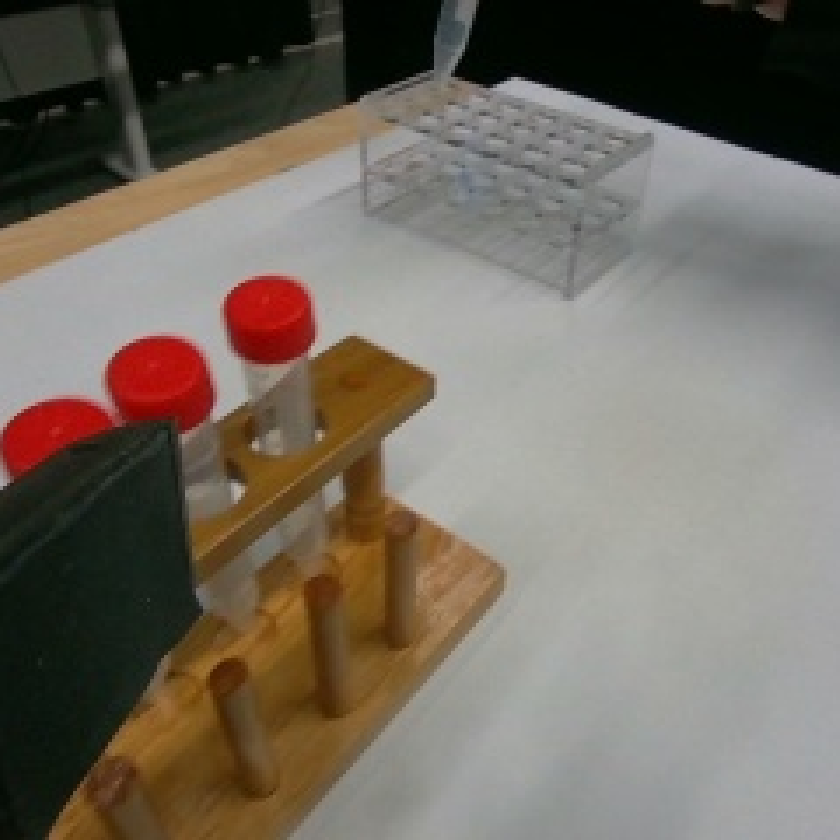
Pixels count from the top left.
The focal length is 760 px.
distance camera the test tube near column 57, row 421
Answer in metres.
0.141 m
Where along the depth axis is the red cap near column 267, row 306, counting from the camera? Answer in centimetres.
17.7 cm
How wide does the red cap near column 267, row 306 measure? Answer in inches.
0.8 in
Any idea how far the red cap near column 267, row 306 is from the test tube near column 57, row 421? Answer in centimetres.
5.3 cm
